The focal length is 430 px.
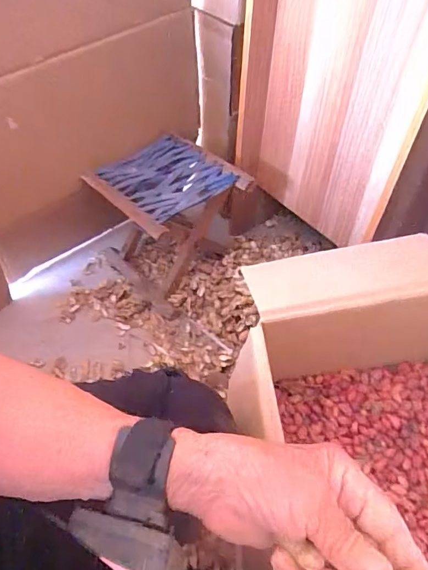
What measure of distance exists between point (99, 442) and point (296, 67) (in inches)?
31.62

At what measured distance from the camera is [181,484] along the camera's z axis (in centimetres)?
23.8

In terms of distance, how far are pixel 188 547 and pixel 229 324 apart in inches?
15.83

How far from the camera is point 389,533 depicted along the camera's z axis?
0.238m

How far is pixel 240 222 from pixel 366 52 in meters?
0.459

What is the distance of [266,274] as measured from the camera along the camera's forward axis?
487mm

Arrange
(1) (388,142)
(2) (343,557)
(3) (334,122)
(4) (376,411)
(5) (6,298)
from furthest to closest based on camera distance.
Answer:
1. (5) (6,298)
2. (3) (334,122)
3. (1) (388,142)
4. (4) (376,411)
5. (2) (343,557)

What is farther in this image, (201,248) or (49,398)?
(201,248)

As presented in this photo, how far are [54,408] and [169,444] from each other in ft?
0.255

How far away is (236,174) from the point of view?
82.4 centimetres

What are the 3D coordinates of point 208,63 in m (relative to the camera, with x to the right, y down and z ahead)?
(-0.024, -0.492, 0.988)

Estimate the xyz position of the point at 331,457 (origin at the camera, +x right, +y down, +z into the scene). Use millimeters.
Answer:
(65, 100, 251)

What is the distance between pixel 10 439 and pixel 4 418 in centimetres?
1.4

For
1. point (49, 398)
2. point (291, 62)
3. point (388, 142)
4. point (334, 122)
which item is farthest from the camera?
point (291, 62)

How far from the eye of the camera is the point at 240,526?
0.245m

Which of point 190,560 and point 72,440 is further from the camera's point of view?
point 190,560

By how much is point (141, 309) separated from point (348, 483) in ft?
2.320

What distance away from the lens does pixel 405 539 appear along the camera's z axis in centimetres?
23.5

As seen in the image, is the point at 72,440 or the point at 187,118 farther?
the point at 187,118

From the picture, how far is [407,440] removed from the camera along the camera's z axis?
1.556ft

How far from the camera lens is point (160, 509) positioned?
0.248 m

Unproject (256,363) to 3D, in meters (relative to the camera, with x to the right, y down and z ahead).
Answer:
(0.038, 0.081, 0.432)

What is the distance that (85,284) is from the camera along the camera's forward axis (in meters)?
0.979
